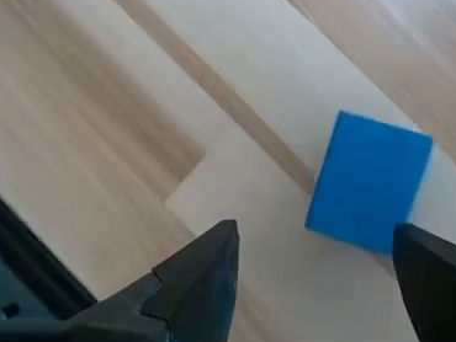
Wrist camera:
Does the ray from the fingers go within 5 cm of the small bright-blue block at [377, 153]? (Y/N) Y
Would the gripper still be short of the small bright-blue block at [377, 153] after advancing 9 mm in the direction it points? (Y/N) Y
